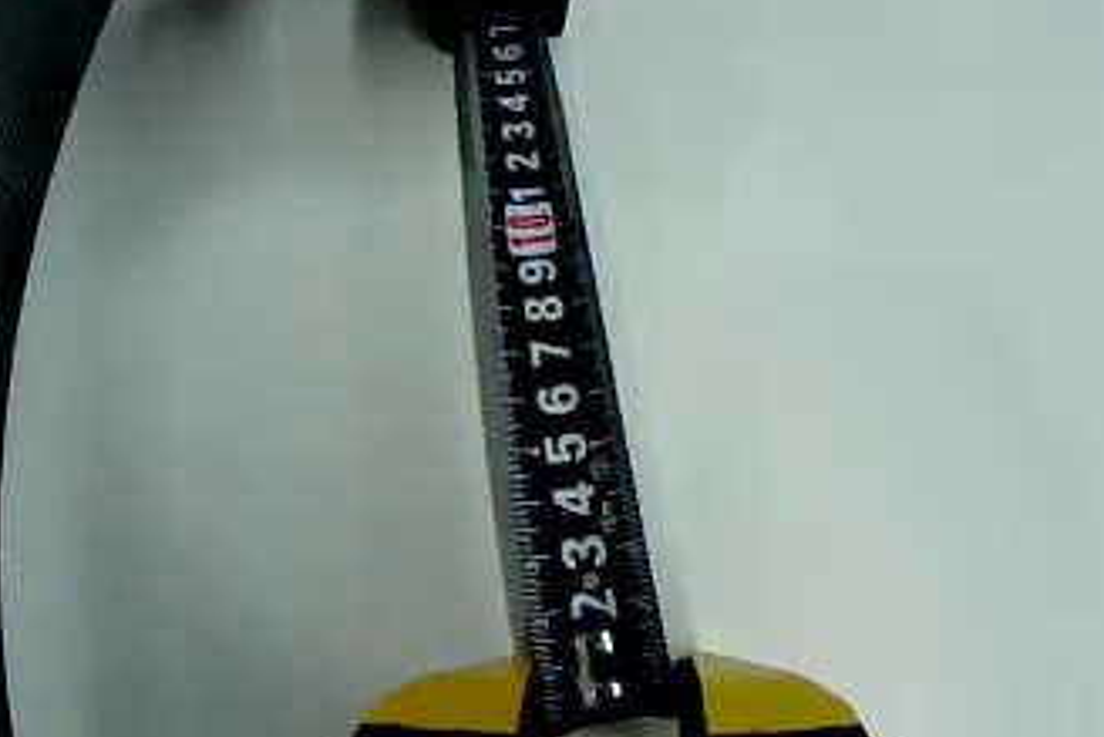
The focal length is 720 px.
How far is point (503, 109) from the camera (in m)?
0.164
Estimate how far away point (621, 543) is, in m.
0.123
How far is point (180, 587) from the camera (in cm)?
13.1
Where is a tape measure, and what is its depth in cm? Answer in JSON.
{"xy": [567, 489], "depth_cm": 12.7}
